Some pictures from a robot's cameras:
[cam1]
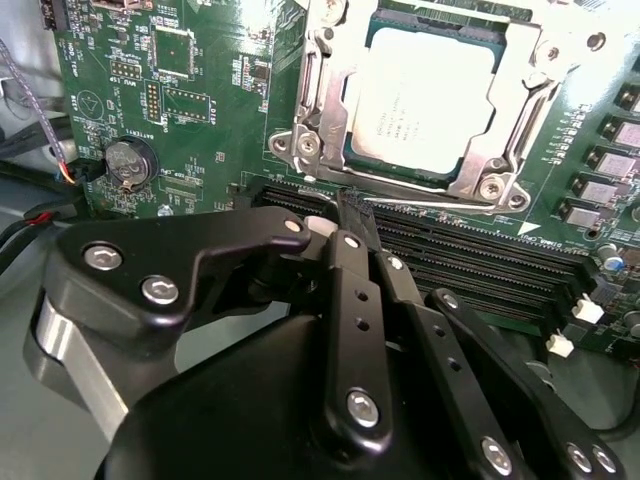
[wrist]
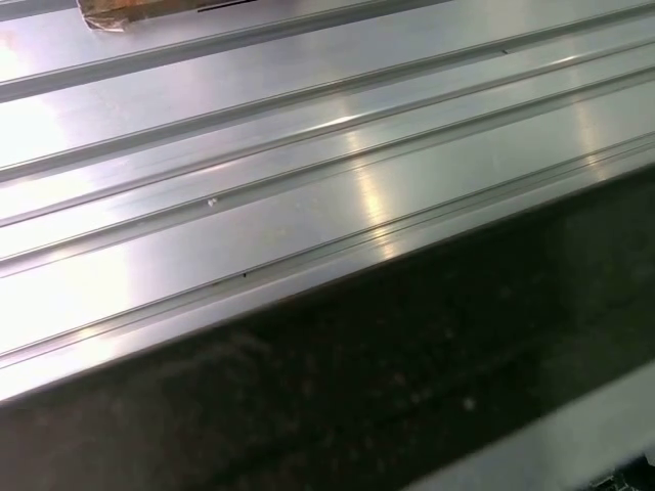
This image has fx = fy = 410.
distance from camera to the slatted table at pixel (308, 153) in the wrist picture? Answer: about 0.21 m
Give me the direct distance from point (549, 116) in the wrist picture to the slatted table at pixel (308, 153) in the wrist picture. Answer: about 0.15 m
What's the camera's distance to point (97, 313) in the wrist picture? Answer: about 0.19 m
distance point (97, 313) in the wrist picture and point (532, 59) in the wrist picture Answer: about 0.28 m
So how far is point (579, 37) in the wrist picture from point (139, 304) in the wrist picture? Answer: about 0.30 m
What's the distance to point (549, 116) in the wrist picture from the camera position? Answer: about 0.24 m
